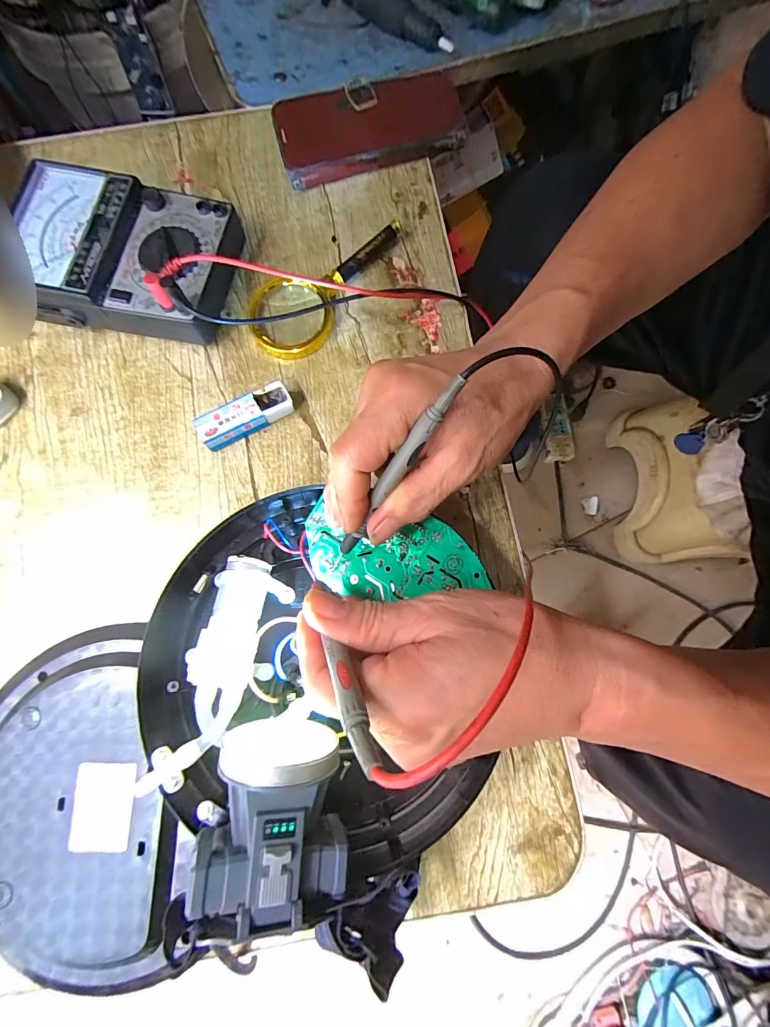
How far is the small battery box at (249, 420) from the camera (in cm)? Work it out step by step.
Edge pixels: (198, 439), (289, 394)
Physical size ≈ 7.9 cm
Apparent size = √((289 - 198)² + (439 - 394)²) = 102 px
Focal length ≈ 420 px
Depth = focal length × physical size / apparent size = 420 × 7.9 / 102 = 32.5 cm
